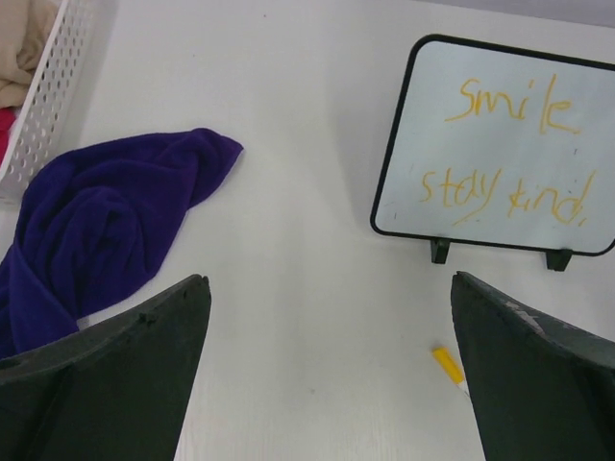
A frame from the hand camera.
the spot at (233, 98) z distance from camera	523 mm
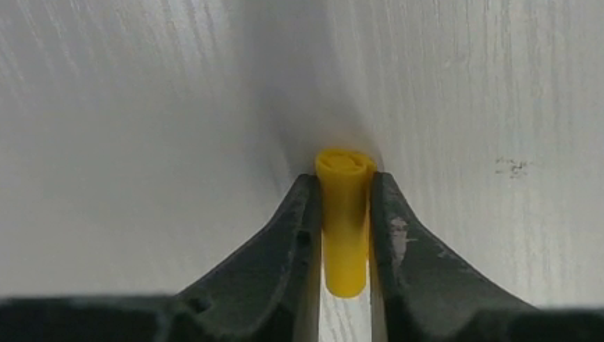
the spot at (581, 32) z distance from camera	125 mm
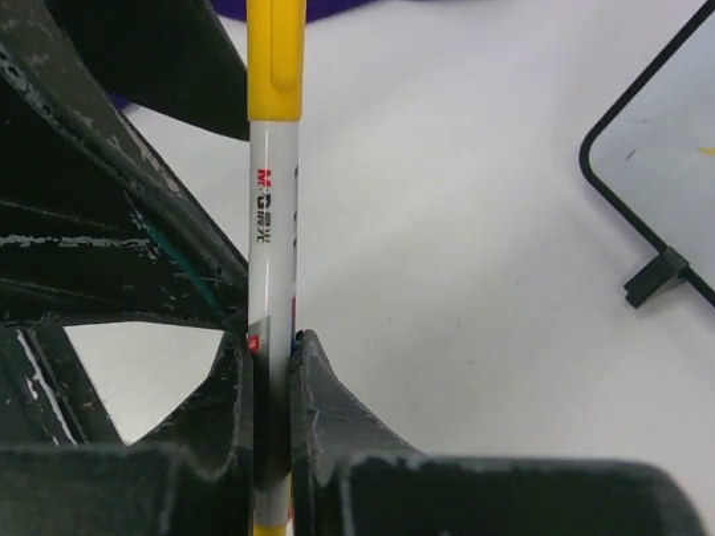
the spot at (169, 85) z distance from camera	182 mm
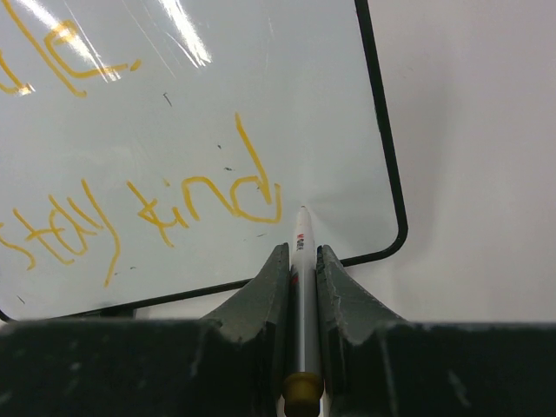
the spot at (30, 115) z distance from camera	231 mm
